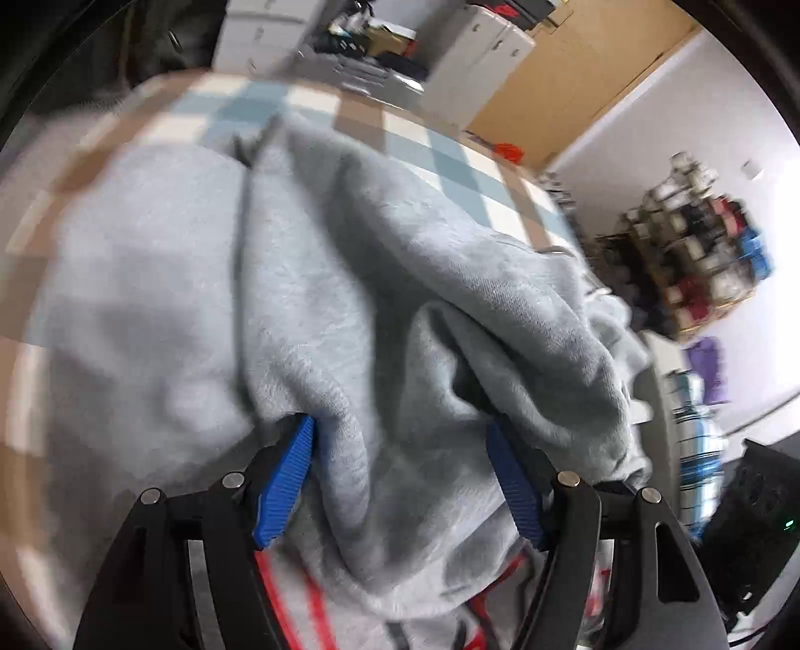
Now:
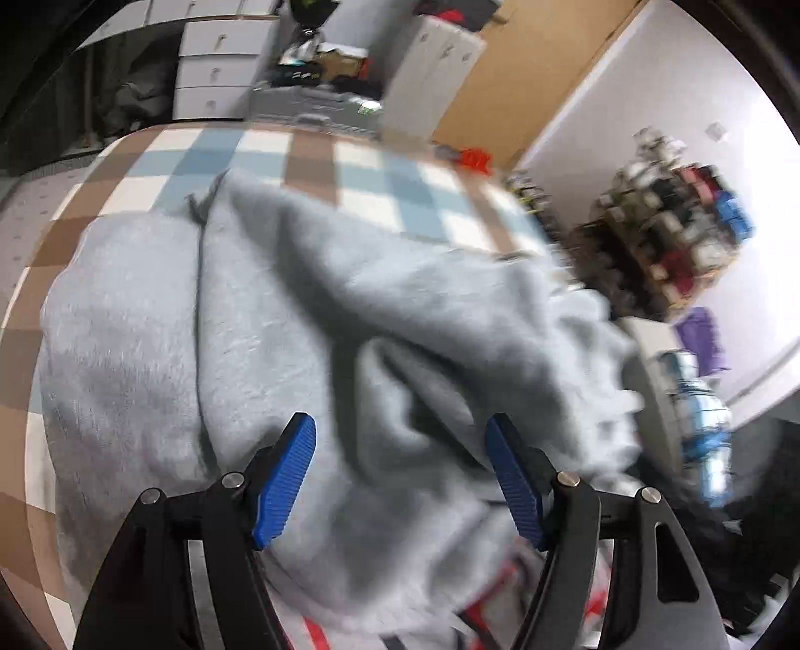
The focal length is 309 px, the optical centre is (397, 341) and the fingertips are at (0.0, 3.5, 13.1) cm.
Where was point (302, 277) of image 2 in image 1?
[356, 229]
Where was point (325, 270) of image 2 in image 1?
[385, 223]
